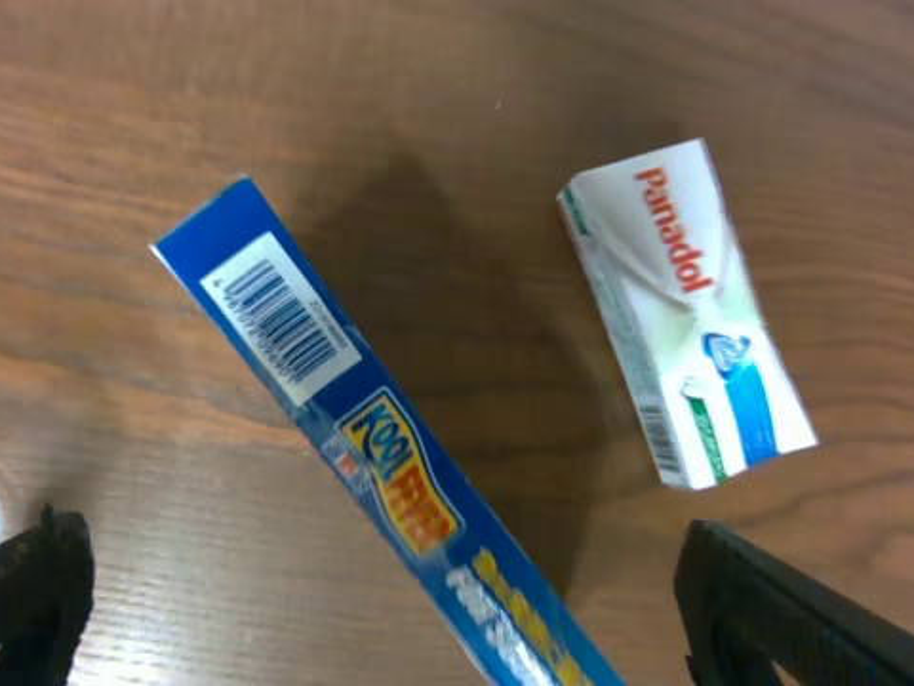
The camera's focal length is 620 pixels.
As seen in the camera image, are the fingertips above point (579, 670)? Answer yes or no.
yes
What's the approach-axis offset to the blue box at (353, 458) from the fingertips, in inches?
about 1.4 inches
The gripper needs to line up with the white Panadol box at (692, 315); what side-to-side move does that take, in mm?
right: 108 millimetres
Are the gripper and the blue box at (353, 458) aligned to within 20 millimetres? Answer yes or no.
yes
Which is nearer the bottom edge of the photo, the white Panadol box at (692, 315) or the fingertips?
the fingertips
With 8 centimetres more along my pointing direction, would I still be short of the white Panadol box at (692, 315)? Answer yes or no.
yes
